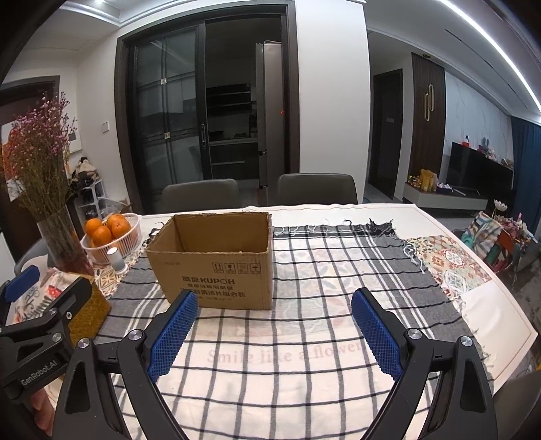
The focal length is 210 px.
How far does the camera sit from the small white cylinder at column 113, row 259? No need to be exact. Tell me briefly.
Its depth is about 464 millimetres.

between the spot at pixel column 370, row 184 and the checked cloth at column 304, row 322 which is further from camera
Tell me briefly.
My answer is the spot at pixel column 370, row 184.

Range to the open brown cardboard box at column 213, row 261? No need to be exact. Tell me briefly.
Close to 331 millimetres.

